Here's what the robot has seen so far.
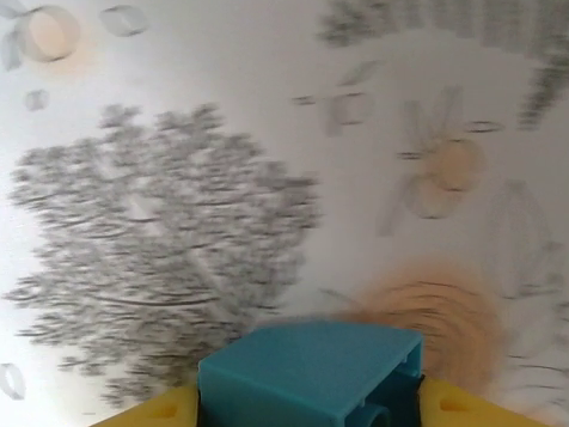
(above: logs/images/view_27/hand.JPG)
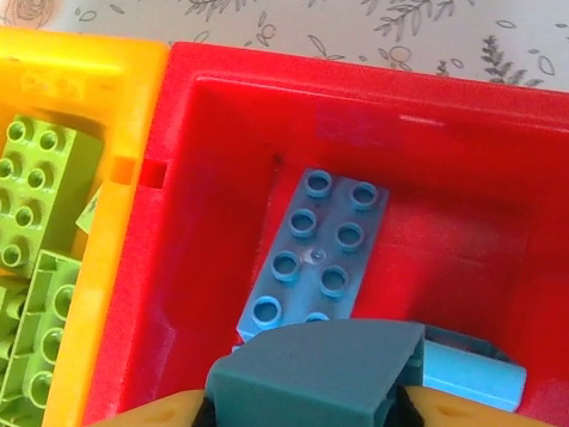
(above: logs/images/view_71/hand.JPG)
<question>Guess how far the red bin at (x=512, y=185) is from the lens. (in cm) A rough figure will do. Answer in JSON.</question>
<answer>{"result_cm": 14}</answer>
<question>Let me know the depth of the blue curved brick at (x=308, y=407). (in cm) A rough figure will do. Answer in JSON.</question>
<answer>{"result_cm": 7}</answer>
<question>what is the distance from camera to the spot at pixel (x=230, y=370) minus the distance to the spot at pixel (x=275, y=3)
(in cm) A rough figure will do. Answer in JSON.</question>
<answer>{"result_cm": -12}</answer>
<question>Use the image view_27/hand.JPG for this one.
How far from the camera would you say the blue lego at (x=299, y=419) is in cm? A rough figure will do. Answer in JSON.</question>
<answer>{"result_cm": 7}</answer>
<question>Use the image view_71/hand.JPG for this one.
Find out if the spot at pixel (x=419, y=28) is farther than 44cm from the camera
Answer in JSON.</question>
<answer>{"result": false}</answer>
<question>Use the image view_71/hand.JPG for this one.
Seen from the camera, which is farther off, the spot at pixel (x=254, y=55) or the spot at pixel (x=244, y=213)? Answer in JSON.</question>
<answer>{"result": "spot at pixel (x=244, y=213)"}</answer>
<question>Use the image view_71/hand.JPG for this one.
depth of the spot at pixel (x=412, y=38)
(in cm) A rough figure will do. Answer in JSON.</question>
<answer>{"result_cm": 19}</answer>
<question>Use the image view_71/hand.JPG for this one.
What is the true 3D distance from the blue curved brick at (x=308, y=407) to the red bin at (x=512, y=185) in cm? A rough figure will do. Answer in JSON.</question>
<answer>{"result_cm": 10}</answer>
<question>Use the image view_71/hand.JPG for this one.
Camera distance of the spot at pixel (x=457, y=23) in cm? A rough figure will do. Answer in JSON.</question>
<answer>{"result_cm": 18}</answer>
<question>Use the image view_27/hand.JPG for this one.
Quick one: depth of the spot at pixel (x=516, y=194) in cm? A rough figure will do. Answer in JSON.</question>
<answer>{"result_cm": 10}</answer>
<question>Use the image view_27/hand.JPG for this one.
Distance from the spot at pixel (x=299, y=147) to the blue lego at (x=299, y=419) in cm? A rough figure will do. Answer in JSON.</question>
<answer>{"result_cm": 5}</answer>
